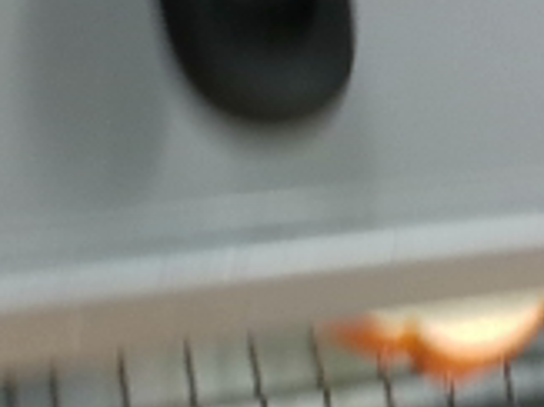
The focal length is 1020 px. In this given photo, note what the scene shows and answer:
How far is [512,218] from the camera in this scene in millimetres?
184

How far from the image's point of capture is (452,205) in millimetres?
183

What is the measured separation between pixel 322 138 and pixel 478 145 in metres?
0.03

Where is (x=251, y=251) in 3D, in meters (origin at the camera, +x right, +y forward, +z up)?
(-0.003, 0.174, -0.008)

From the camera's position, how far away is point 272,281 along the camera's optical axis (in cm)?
17.6

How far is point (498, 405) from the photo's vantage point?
0.983ft

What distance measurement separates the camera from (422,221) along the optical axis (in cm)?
18.1

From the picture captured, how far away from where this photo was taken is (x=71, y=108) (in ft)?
0.58

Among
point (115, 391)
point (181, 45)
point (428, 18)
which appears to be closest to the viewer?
point (181, 45)

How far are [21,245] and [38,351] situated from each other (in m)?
0.02

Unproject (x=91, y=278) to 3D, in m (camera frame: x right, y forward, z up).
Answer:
(-0.030, 0.168, -0.012)

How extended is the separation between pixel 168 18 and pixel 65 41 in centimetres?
7.0

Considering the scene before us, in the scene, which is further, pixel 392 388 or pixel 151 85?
pixel 392 388

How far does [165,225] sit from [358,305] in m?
0.04

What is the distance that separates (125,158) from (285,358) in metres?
0.13

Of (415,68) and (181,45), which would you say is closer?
(181,45)

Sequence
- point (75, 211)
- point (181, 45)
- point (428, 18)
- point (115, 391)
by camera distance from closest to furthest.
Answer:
1. point (181, 45)
2. point (75, 211)
3. point (428, 18)
4. point (115, 391)

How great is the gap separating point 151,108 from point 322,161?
32 millimetres

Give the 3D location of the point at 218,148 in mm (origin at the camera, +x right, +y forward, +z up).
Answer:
(-9, 180, 10)

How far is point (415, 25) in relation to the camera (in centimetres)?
19.8

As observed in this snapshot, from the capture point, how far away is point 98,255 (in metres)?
0.17

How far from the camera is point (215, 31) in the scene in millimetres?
115
